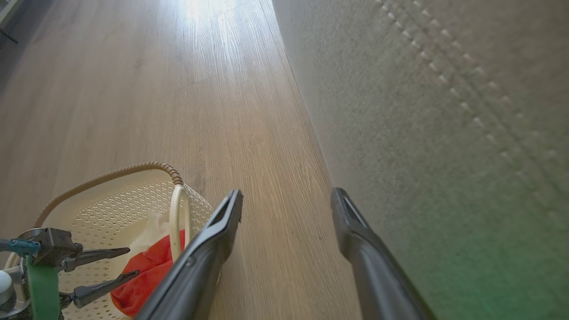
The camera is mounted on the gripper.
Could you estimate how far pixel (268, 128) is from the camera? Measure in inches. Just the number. 20.1
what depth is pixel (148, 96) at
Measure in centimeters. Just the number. 67.8
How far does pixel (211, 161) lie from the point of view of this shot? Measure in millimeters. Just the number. 507
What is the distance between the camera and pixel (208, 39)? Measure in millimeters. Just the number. 740
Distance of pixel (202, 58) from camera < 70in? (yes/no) yes
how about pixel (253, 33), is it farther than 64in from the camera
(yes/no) no
